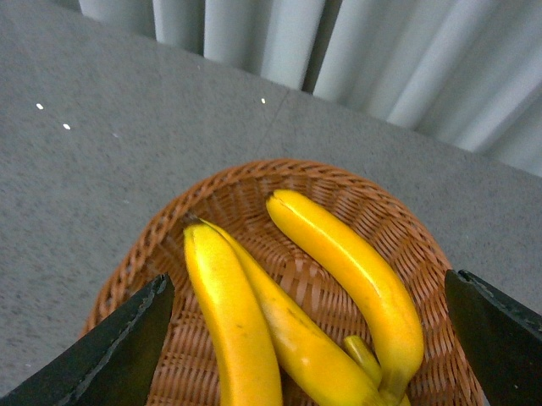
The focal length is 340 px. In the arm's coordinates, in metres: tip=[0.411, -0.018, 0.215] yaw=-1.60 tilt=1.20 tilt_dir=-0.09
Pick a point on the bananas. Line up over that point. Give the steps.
Bananas: at (339, 255)
Spot straight below the gripper: (245, 376)
Gap right in the picture ≈ 0.077 m
Gap up in the picture ≈ 0.103 m
Picture right, in the arm's axes = (cos(yaw), sin(yaw)) = (cos(-1.60), sin(-1.60)) = (-0.029, -1.000)
Picture up, in the arm's axes = (-sin(yaw), cos(yaw)) = (1.000, -0.029)
Move = gap right × picture right + gap up × picture up = 0.077 × (-0.029, -1.000) + 0.103 × (1.000, -0.029) = (0.101, -0.080) m
Goal = tip + move = (0.411, -0.018) + (0.101, -0.080) = (0.512, -0.098) m
Length of the move = √(0.101² + (-0.080)²) = 0.129 m
Lined up before moving (within 0.02 m)? 0.129 ≥ 0.02, so no
